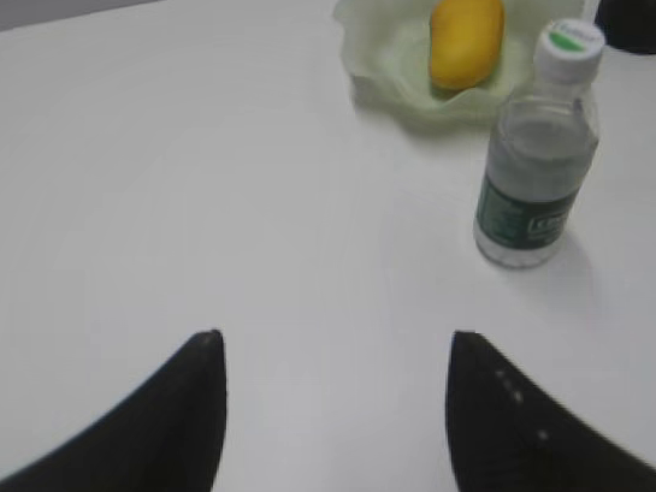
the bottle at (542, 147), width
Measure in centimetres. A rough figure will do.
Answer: About 6 cm.
